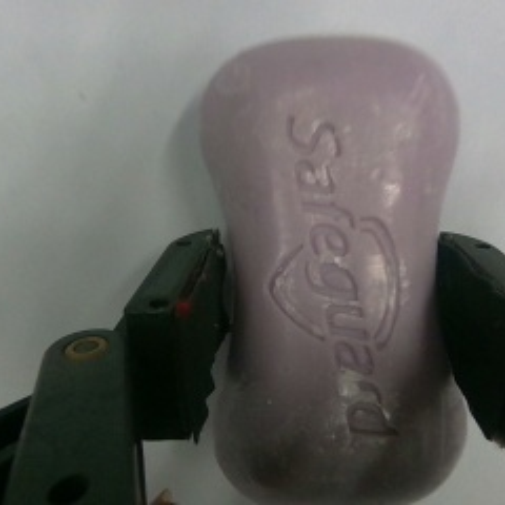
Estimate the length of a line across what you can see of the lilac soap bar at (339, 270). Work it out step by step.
Actual size ≈ 3.6 cm
Edge pixels: (231, 273), (433, 268)
Apparent size = sqrt((433 - 231)^2 + (273 - 268)^2) = 202 px
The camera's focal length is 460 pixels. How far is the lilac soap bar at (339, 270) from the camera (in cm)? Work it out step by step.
Depth = focal length * actual size / apparent size = 460 * 3.6 / 202 = 8.2 cm
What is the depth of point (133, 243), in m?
0.109
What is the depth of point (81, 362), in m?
0.064
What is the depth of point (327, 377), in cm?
7.7
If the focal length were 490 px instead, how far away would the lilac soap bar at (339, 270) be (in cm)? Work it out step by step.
Depth = focal length * actual size / apparent size = 490 * 3.6 / 202 = 8.7 cm
